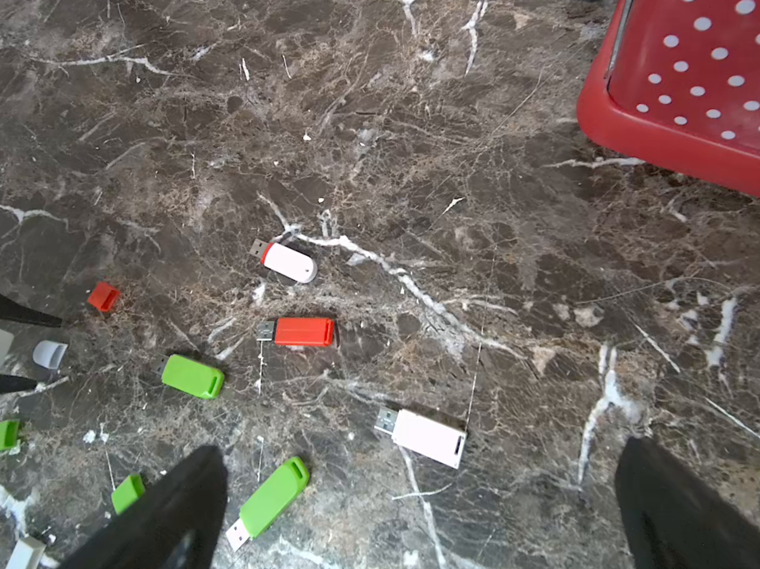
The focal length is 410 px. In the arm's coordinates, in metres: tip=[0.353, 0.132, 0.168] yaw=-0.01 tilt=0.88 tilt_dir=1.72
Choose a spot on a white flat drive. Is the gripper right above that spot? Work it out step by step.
White flat drive: at (428, 437)
Going straight down, the gripper lands at: (478, 434)
Gap right in the image ≈ -0.028 m
Gap up in the image ≈ -0.001 m
Image right, in the arm's axes = (cos(yaw), sin(yaw)) = (cos(-0.01), sin(-0.01)) = (1.000, -0.010)
Image up, in the arm's axes = (-sin(yaw), cos(yaw)) = (0.010, 1.000)
Move = gap right × image right + gap up × image up = -0.028 × (1.000, -0.010) + (-0.001) × (0.010, 1.000) = (-0.028, -0.001) m
Goal = tip + move = (0.353, 0.132) + (-0.028, -0.001) = (0.325, 0.131) m
Distance to move = √((-0.028)² + (-0.001)²) = 0.028 m
Lined up (within 0.02 m)? 0.028 ≥ 0.02, so no
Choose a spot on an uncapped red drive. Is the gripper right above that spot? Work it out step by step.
Uncapped red drive: at (303, 331)
Going straight down, the gripper lands at: (478, 434)
Gap right in the image ≈ -0.113 m
Gap up in the image ≈ 0.057 m
Image right, in the arm's axes = (cos(yaw), sin(yaw)) = (cos(-0.01), sin(-0.01)) = (1.000, -0.010)
Image up, in the arm's axes = (-sin(yaw), cos(yaw)) = (0.010, 1.000)
Move = gap right × image right + gap up × image up = -0.113 × (1.000, -0.010) + 0.057 × (0.010, 1.000) = (-0.112, 0.058) m
Goal = tip + move = (0.353, 0.132) + (-0.112, 0.058) = (0.241, 0.190) m
Distance to move = √((-0.112)² + 0.058²) = 0.126 m
Lined up (within 0.02 m)? 0.126 ≥ 0.02, so no
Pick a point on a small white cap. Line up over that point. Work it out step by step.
Small white cap: at (23, 558)
Going straight down, the gripper lands at: (478, 434)
Gap right in the image ≈ -0.292 m
Gap up in the image ≈ -0.073 m
Image right, in the arm's axes = (cos(yaw), sin(yaw)) = (cos(-0.01), sin(-0.01)) = (1.000, -0.010)
Image up, in the arm's axes = (-sin(yaw), cos(yaw)) = (0.010, 1.000)
Move = gap right × image right + gap up × image up = -0.292 × (1.000, -0.010) + (-0.073) × (0.010, 1.000) = (-0.293, -0.070) m
Goal = tip + move = (0.353, 0.132) + (-0.293, -0.070) = (0.060, 0.062) m
Distance to move = √((-0.293)² + (-0.070)²) = 0.301 m
Lined up already (within 0.02 m)? 0.301 ≥ 0.02, so no
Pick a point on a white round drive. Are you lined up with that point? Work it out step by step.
White round drive: at (291, 261)
Going straight down, the gripper lands at: (478, 434)
Gap right in the image ≈ -0.128 m
Gap up in the image ≈ 0.103 m
Image right, in the arm's axes = (cos(yaw), sin(yaw)) = (cos(-0.01), sin(-0.01)) = (1.000, -0.010)
Image up, in the arm's axes = (-sin(yaw), cos(yaw)) = (0.010, 1.000)
Move = gap right × image right + gap up × image up = -0.128 × (1.000, -0.010) + 0.103 × (0.010, 1.000) = (-0.127, 0.104) m
Goal = tip + move = (0.353, 0.132) + (-0.127, 0.104) = (0.226, 0.236) m
Distance to move = √((-0.127)² + 0.104²) = 0.164 m
Lined up (within 0.02 m)? 0.164 ≥ 0.02, so no
